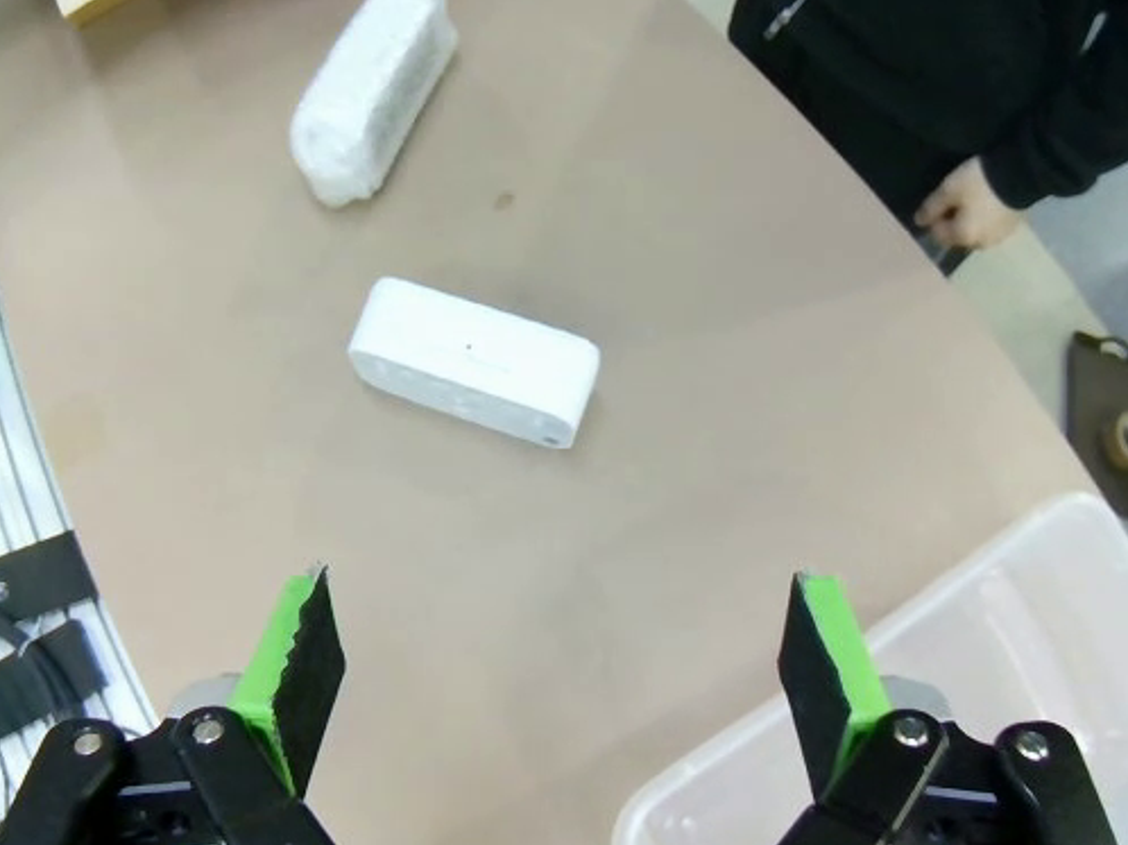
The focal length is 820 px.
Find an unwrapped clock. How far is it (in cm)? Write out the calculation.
Location: (470, 356)
Endpoints: (356, 321), (587, 400)
Apparent span = sqrt((587 - 356)^2 + (400 - 321)^2) = 244 px
Physical span ≈ 13.3 cm
Depth = focal length * physical span / apparent span = 820 * 13.3 / 244 = 44.7 cm
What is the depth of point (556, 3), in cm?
63.9
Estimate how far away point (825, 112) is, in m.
0.700
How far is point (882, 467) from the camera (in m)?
0.485
